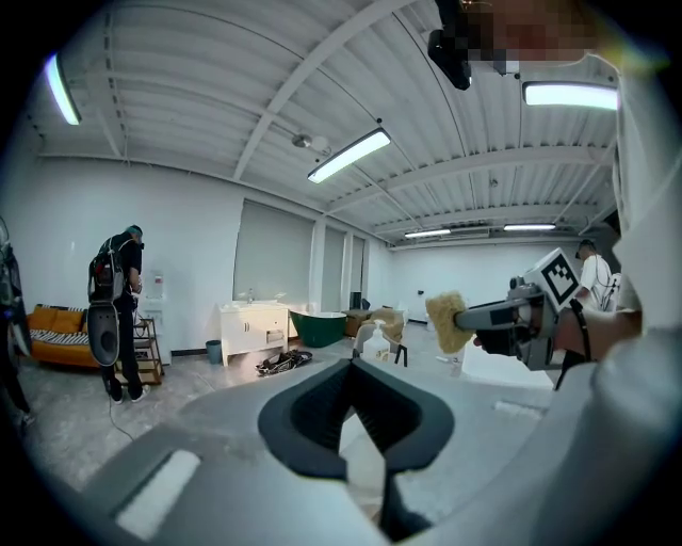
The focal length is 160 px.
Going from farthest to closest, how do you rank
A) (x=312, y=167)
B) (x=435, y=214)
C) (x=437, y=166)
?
(x=435, y=214) → (x=312, y=167) → (x=437, y=166)

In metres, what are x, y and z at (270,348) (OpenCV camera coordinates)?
(-1.125, 1.063, 2.175)

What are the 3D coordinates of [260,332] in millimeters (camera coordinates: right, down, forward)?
(-1200, 778, 2067)

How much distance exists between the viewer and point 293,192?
2.634 meters

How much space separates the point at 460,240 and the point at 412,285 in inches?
76.03

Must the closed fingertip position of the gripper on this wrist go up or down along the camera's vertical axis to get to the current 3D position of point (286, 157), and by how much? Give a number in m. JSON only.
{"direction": "up", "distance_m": 1.667}

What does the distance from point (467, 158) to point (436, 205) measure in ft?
4.504

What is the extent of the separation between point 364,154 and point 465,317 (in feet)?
5.759

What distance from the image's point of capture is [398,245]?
16.566 ft

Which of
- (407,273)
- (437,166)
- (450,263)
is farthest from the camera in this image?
(407,273)

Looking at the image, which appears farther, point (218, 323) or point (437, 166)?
point (218, 323)

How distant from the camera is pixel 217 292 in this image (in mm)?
2048

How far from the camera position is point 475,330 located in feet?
0.627

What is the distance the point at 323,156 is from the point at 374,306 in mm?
4020

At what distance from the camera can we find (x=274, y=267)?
9.132 feet

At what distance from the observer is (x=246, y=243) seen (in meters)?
2.400

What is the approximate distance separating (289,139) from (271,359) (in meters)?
2.786

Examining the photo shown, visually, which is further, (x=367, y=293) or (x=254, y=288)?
(x=367, y=293)

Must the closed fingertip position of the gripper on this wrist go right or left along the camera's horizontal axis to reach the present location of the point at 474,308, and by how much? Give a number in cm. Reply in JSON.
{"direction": "right", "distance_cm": 18.0}

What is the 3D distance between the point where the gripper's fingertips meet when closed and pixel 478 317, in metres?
0.195

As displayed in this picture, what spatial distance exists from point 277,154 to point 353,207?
72.19 inches

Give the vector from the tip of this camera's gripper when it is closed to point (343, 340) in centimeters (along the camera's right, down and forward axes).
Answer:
(-3.8, 120.5, 296.0)

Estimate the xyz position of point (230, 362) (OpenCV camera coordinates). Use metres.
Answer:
(-1.575, 1.167, 1.792)

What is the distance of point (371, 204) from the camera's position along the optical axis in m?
3.029

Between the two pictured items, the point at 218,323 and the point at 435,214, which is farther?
the point at 435,214

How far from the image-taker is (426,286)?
455.2cm

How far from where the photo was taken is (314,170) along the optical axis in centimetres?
175.9
